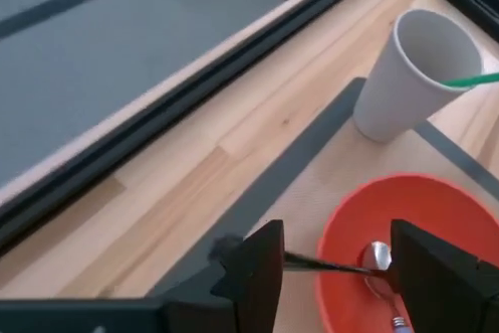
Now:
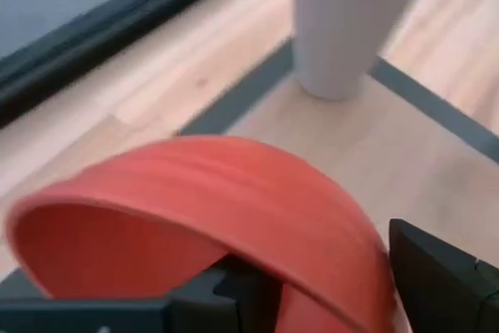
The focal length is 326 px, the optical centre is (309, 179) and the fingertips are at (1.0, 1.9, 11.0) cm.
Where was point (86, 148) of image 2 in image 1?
[201, 175]
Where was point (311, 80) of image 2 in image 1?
[366, 124]
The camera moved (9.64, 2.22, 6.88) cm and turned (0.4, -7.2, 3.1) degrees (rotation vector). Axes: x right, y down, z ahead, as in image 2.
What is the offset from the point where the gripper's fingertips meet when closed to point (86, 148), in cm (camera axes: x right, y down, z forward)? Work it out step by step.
Match in image 1: (201, 175)
Lens distortion: small
Corrected for the turn = (201, 175) rotated by (-0.4, 7.2, -3.1) degrees = (245, 182)
Parallax in x = 245 - 86 = 159 px
Pixels from centre = 245 - 309 = -64 px
Depth = (focal length * move right - pixels from centre * move ahead) / parallax = (326 * 9.64 - (-64) * 6.88) / 159 = (3142.64 - (-440.32)) / 159 = 3582.96 / 159 = 22.5 cm
Right of the camera ≈ -15.6 cm
Down from the camera ≈ -2.2 cm
From the fingertips = (right, down, depth) - fingertips = (-15.6, -2.2, 22.5) - (1.0, 1.9, 11.0) = (-16.6, -4.1, 11.5) cm
If I closed now, would that point be between the fingertips? no
